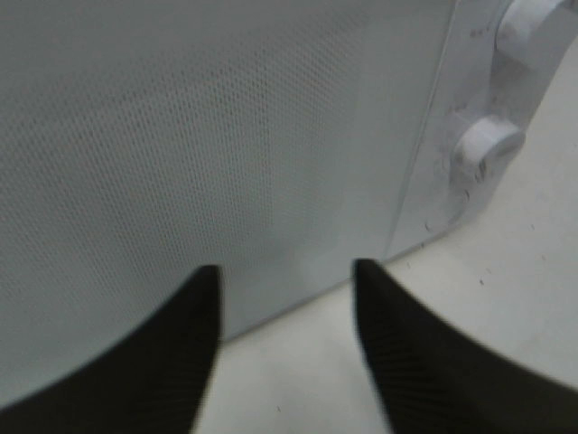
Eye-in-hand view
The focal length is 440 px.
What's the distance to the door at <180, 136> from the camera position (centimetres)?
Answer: 15.8 centimeters
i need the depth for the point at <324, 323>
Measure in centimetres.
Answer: 29.6 centimeters
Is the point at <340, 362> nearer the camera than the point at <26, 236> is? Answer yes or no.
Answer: no
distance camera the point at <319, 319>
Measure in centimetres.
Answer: 29.9 centimeters
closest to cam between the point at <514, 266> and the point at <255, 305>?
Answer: the point at <255, 305>
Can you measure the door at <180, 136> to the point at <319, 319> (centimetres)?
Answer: 18.4 centimeters
